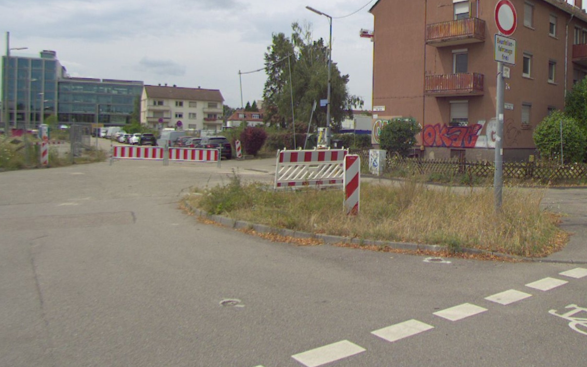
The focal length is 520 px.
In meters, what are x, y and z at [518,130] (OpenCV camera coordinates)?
(12.13, -2.71, 26.34)

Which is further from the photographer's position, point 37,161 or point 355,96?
point 355,96

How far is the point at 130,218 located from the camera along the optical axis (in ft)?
33.8

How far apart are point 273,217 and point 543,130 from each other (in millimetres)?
19139

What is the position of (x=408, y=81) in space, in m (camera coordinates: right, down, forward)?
(6.97, -5.93, 30.13)

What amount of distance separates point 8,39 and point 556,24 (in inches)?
1681

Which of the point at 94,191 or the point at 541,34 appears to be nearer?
the point at 94,191

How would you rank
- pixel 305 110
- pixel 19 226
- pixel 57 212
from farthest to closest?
pixel 305 110 → pixel 57 212 → pixel 19 226

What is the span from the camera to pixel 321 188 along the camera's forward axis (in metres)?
11.3

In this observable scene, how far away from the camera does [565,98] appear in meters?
30.1

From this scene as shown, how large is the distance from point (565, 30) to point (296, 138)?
1900cm

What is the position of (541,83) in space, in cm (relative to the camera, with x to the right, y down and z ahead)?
(1434, -549, 2785)

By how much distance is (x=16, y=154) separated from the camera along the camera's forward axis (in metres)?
27.9

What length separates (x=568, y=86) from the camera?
3013 centimetres

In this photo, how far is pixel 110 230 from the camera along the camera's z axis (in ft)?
29.8

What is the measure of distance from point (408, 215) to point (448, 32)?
850 inches

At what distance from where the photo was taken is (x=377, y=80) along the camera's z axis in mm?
32083

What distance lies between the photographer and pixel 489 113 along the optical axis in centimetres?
2609

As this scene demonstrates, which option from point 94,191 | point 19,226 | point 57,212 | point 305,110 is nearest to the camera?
point 19,226

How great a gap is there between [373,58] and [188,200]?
75.1 feet

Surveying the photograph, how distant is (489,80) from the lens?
2593cm

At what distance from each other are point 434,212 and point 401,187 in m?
1.17

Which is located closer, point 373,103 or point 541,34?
point 541,34
